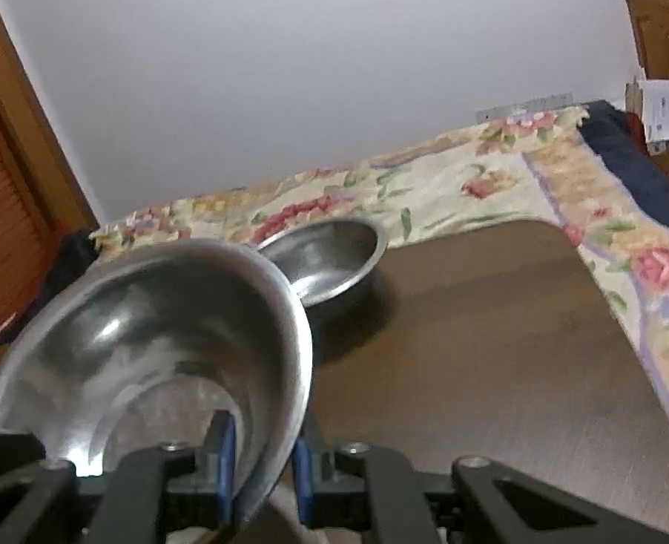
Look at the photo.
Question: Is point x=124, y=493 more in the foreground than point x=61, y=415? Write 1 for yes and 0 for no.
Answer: 1

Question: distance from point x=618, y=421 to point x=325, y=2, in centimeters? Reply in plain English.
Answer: Best guess: 196.0 cm.

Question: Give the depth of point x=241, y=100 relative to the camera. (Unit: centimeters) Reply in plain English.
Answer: Approximately 207.9 cm.

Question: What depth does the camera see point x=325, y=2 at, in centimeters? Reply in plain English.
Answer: 187.1 cm or so.

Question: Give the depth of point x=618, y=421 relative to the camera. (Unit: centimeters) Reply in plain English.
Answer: It's roughly 23.7 cm from the lens.

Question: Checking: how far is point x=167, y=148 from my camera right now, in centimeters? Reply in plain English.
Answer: About 219.4 cm.

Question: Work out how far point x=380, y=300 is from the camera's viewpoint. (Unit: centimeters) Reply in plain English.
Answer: Around 39.2 cm.

